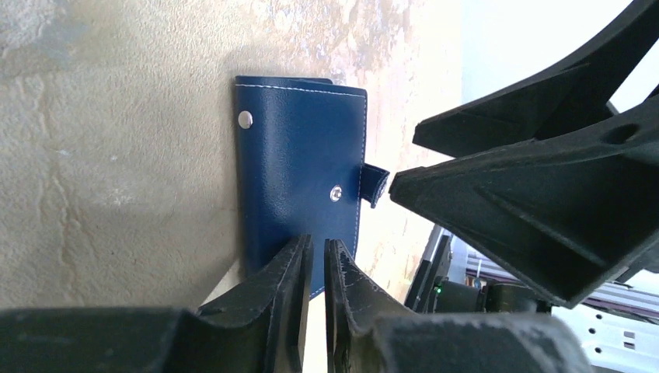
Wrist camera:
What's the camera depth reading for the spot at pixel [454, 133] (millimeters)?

Roughly 186 mm from the viewpoint.

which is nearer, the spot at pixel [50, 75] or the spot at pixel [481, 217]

The spot at pixel [50, 75] sits closer.

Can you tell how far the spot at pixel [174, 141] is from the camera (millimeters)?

Depth: 112 mm.

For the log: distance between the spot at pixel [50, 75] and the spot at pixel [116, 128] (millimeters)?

Approximately 19 mm.

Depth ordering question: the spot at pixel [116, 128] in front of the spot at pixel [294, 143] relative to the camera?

yes

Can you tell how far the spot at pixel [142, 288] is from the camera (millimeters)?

Maybe 109 mm.

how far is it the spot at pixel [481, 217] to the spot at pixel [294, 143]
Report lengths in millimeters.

Straight line: 83 mm.

